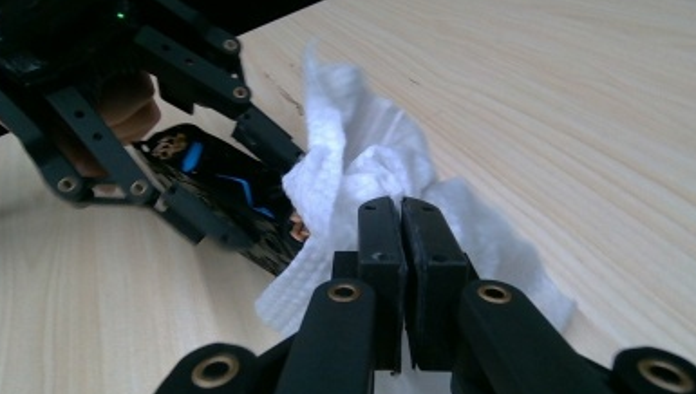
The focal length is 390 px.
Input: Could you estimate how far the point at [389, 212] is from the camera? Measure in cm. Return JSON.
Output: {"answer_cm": 9.6}
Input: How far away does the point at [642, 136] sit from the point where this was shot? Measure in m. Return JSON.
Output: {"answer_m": 0.204}
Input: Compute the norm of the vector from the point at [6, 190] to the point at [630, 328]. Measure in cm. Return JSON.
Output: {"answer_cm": 40.7}
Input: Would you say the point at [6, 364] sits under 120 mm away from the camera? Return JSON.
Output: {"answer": false}
